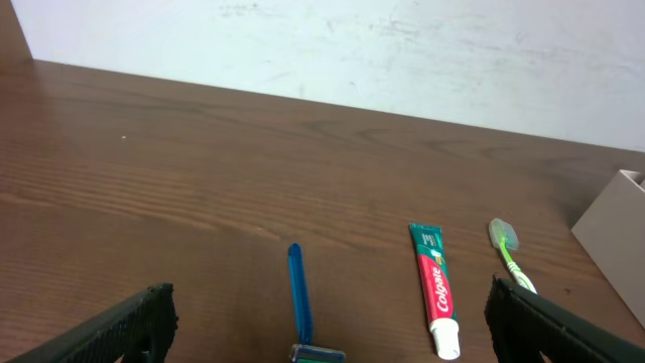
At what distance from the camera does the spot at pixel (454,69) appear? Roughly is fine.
546 millimeters or so.
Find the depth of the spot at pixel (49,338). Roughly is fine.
It's about 220 millimeters away.
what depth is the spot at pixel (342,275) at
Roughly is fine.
It's about 297 millimeters away.
